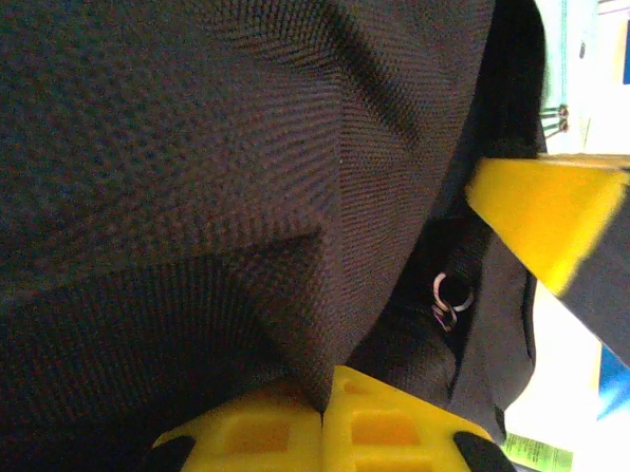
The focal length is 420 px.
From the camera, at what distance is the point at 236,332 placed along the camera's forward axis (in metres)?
0.08

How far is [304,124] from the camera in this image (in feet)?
0.22

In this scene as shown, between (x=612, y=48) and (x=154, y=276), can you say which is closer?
(x=154, y=276)

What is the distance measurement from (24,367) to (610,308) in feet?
0.41

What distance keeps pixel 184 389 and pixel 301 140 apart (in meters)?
0.06

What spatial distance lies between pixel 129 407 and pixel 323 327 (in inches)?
1.62

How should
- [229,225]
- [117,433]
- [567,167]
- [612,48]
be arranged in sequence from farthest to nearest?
[612,48]
[567,167]
[117,433]
[229,225]

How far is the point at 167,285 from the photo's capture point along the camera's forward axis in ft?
0.23

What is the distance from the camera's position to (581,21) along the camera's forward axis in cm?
39.9

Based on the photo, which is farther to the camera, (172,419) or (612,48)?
(612,48)

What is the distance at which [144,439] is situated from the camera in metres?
0.08

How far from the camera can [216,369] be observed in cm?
8.5

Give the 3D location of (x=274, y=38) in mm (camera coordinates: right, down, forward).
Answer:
(-7, -34, 72)

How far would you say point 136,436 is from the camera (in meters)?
0.08

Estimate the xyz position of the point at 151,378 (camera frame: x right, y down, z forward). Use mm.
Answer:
(-31, 27, 80)

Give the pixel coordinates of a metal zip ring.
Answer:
[450, 294]

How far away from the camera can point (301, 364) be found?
75mm

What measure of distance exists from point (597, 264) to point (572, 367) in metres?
0.70
